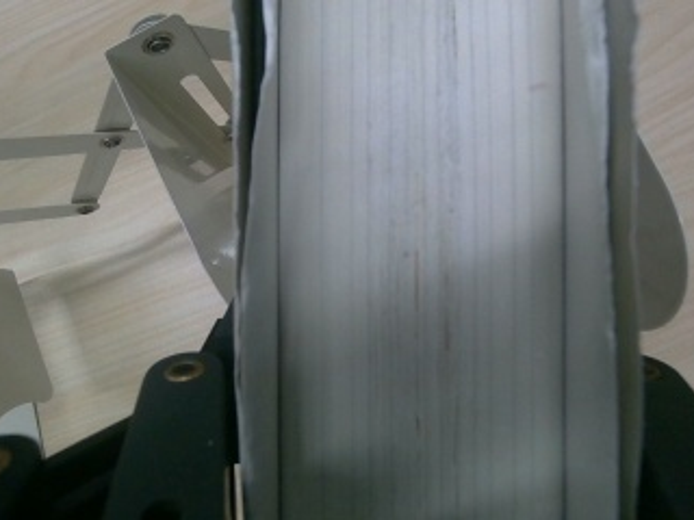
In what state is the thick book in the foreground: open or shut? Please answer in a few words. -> It is shut.
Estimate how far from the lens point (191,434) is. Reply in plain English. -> It's 6.2 centimeters away.
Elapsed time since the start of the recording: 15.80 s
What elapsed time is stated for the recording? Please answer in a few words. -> 15.80 s
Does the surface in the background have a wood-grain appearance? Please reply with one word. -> Yes
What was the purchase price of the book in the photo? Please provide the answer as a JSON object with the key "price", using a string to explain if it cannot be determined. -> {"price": "cannot be determined from the photo"}
